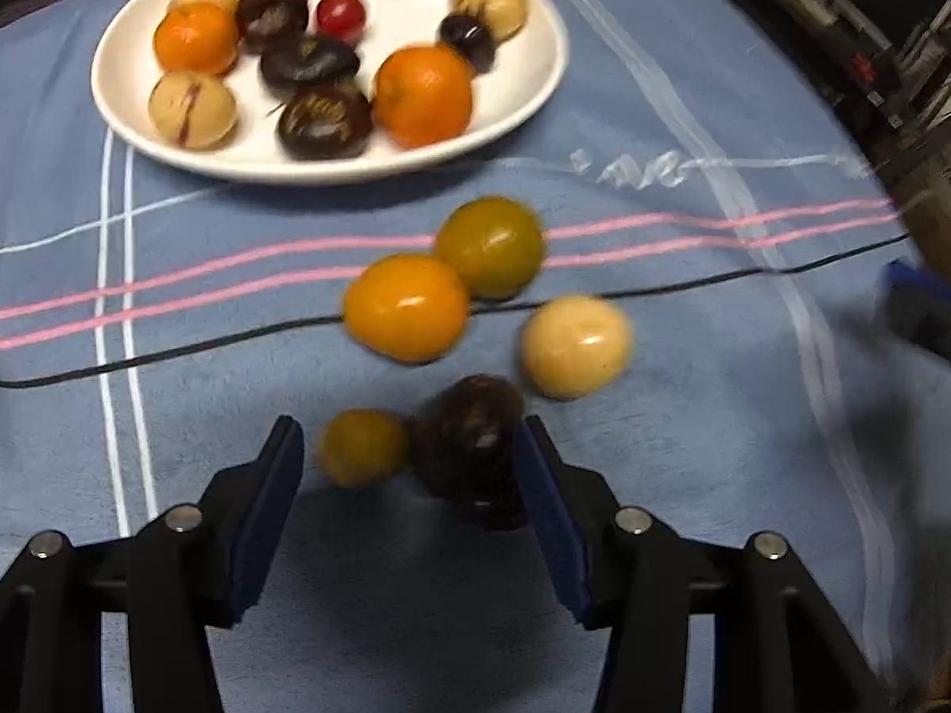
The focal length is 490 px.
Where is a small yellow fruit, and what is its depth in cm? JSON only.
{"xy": [363, 446], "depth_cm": 14.3}
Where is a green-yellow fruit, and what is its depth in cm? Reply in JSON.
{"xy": [491, 247], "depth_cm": 16.7}
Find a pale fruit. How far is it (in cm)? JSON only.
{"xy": [578, 346], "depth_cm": 15.3}
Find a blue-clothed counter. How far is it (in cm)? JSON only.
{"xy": [9, 432], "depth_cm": 14.3}
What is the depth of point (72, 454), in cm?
14.7
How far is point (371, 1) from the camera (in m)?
0.270
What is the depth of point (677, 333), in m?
0.188
